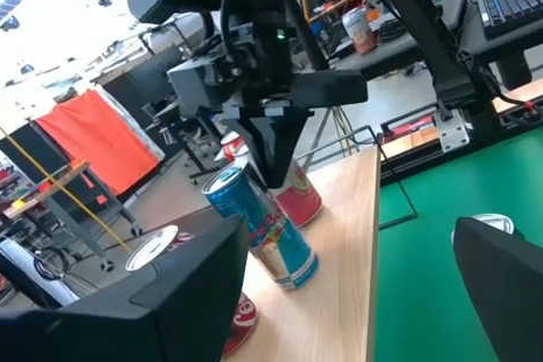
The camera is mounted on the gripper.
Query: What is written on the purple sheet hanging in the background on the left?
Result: The hanging sheet is orange-red, not purple, and no writing is visible on it.
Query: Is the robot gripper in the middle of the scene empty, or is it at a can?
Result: It is at a can, with its black fingers by the can's top.
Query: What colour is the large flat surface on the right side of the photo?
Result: Green.
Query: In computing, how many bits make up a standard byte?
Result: Eight bits.
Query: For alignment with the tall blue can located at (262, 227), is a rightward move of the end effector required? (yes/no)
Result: No.
